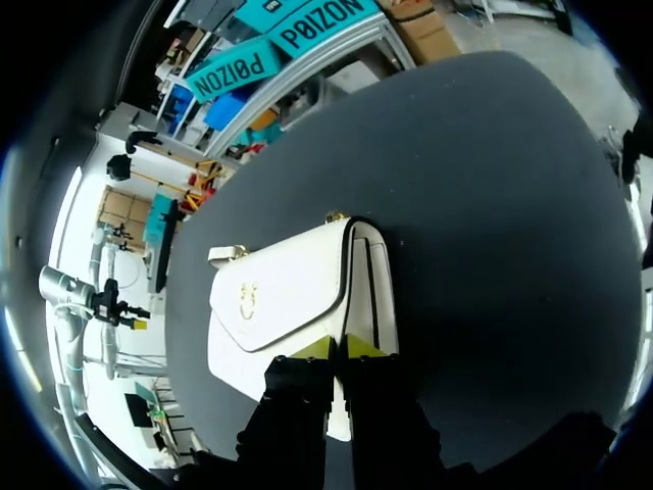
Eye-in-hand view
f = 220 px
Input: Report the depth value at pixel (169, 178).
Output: It's roughly 262.7 centimeters from the lens.
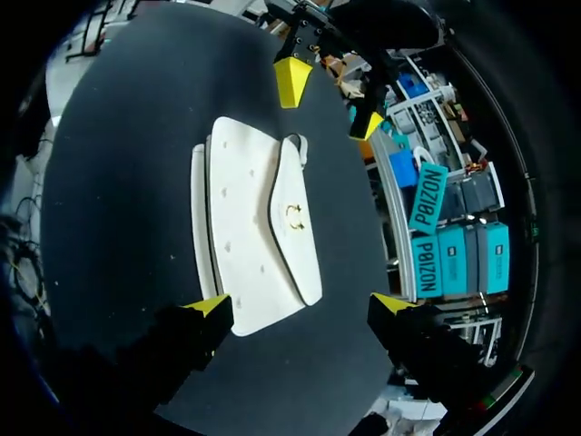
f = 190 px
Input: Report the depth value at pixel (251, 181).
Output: It's roughly 17.9 centimeters from the lens.
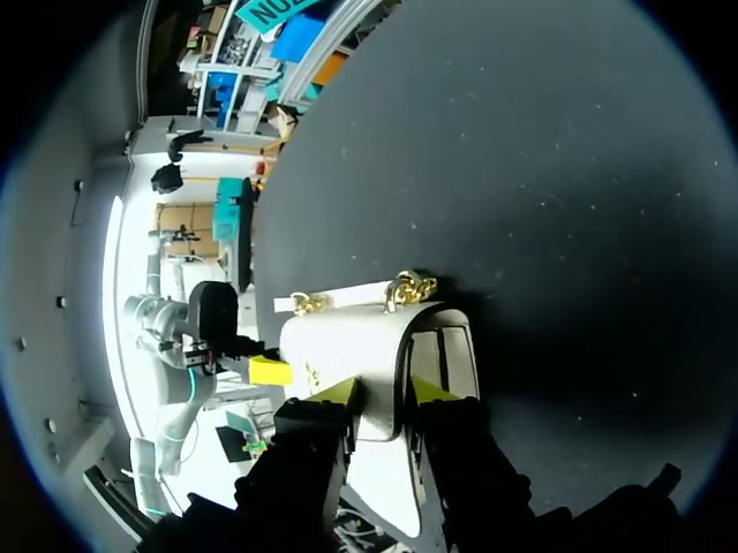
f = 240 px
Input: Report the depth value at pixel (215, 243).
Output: It's roughly 257.5 centimeters from the lens.
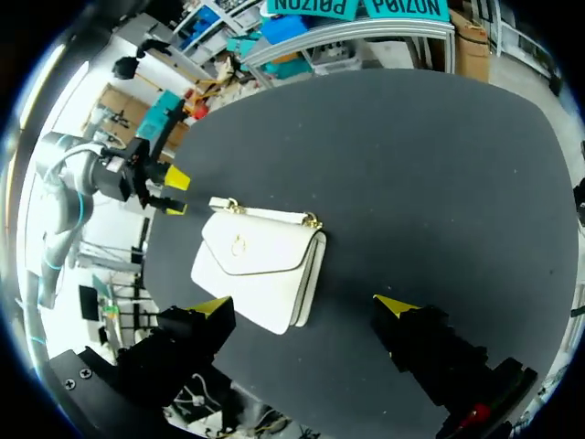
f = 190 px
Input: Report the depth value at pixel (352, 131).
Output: It's roughly 28.6 centimeters from the lens.
